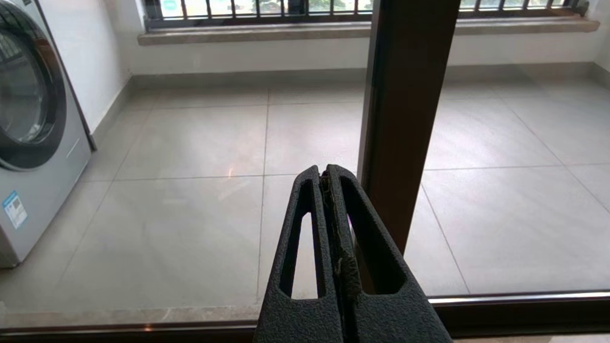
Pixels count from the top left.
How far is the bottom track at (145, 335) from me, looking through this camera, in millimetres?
925mm

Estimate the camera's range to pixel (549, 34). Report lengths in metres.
1.94m

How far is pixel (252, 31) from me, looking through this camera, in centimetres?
188cm

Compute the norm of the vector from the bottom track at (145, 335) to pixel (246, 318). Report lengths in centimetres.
25cm

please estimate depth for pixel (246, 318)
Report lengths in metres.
0.93m

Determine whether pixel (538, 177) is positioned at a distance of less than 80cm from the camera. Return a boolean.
False

